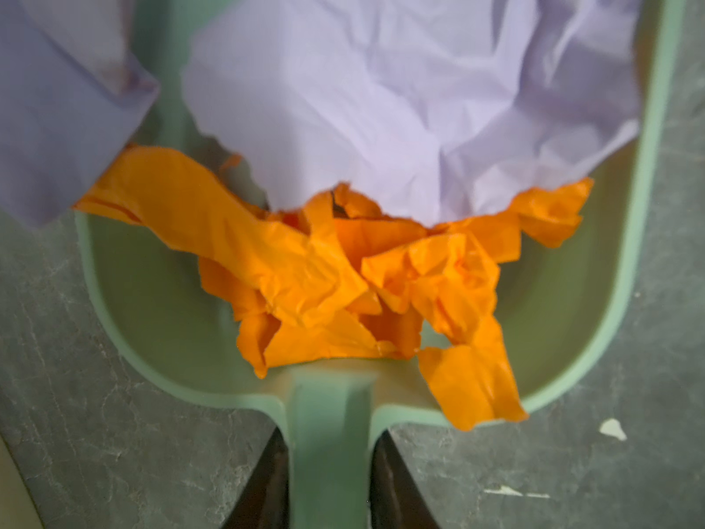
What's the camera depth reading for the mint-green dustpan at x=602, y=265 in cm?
About 7.4 centimeters
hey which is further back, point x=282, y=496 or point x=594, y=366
Point x=594, y=366
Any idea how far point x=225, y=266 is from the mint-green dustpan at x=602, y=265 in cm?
About 9.1 centimeters
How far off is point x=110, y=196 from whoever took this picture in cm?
About 6.7 centimeters
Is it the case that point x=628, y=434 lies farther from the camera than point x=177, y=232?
Yes
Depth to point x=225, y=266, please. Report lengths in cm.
About 7.2 centimeters
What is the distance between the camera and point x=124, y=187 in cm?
About 6.7 centimeters
